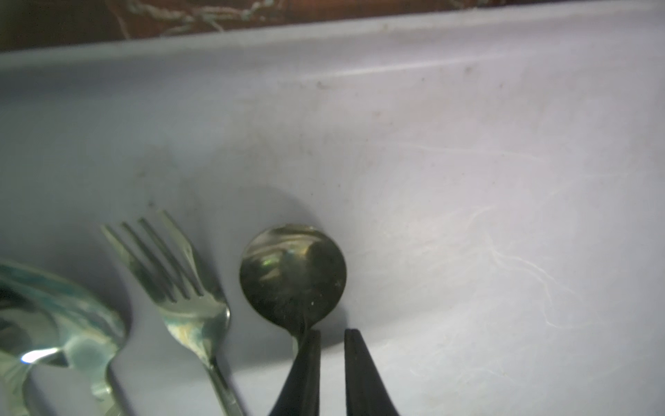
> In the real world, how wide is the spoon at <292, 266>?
Best guess: 3.9 centimeters.
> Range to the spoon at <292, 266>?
I'd say 8.3 centimeters.
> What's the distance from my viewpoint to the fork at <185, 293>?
Maybe 8.5 centimeters.
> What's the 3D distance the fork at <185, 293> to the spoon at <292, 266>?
Straight line: 4.1 centimeters.
